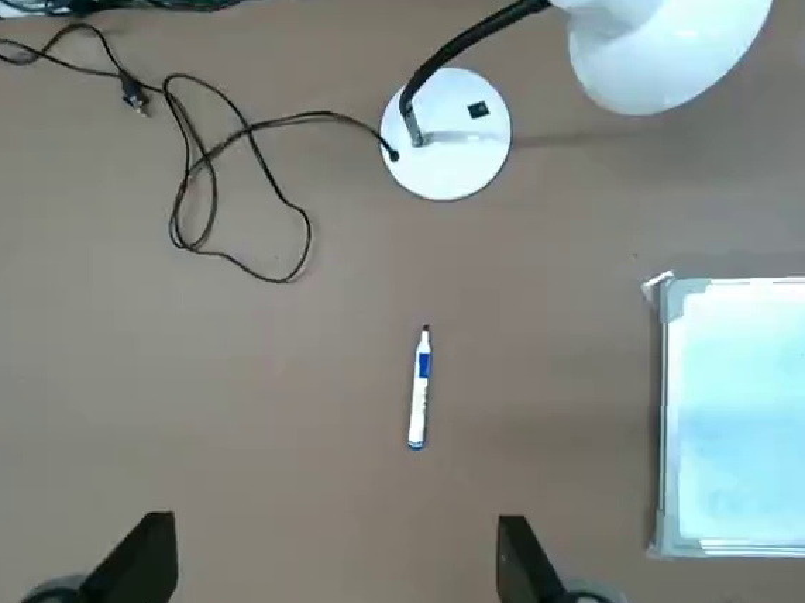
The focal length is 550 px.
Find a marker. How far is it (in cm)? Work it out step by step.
Position in the image: (425, 348)
Opposite edges: (415, 450), (425, 326)
Span in pixels = sqrt((425 - 415)^2 + (450 - 326)^2) = 124 px
True span: about 13.8 cm
Distance = focal length * true span / span in pixels = 550 * 13.8 / 124 = 61.2 cm
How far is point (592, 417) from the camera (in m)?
0.597
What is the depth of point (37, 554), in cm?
66.3
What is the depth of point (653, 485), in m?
0.594
